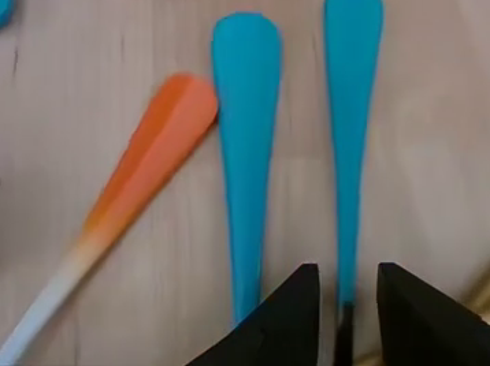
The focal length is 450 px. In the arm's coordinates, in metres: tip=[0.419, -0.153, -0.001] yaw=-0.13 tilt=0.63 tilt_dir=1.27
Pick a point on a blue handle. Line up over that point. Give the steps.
Blue handle: at (353, 6)
Spot straight below the gripper: (342, 282)
Error right in the image: about 0.005 m
Error up in the image: about 0.081 m
Image right, in the arm's axes = (cos(yaw), sin(yaw)) = (cos(-0.13), sin(-0.13)) = (0.992, -0.130)
Image up, in the arm's axes = (-sin(yaw), cos(yaw)) = (0.130, 0.992)
Move = error right * image right + error up * image up = 0.005 * (0.992, -0.130) + 0.081 * (0.130, 0.992) = (0.015, 0.080) m
Target = tip + move = (0.419, -0.153) + (0.015, 0.080) = (0.434, -0.073) m
Length of the move = sqrt(0.015^2 + 0.080^2) = 0.081 m
Lined up already (within 0.02 m)? 0.081 >= 0.02, so no
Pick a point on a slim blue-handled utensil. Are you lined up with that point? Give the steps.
Slim blue-handled utensil: at (248, 47)
Spot straight below the gripper: (342, 282)
Error right in the image: about -0.026 m
Error up in the image: about 0.065 m
Image right, in the arm's axes = (cos(yaw), sin(yaw)) = (cos(-0.13), sin(-0.13)) = (0.992, -0.130)
Image up, in the arm's axes = (-sin(yaw), cos(yaw)) = (0.130, 0.992)
Move = error right * image right + error up * image up = -0.026 * (0.992, -0.130) + 0.065 * (0.130, 0.992) = (-0.017, 0.068) m
Target = tip + move = (0.419, -0.153) + (-0.017, 0.068) = (0.402, -0.085) m
Length of the move = sqrt((-0.017)^2 + 0.068^2) = 0.070 m
Lined up (within 0.02 m)? 0.070 >= 0.02, so no
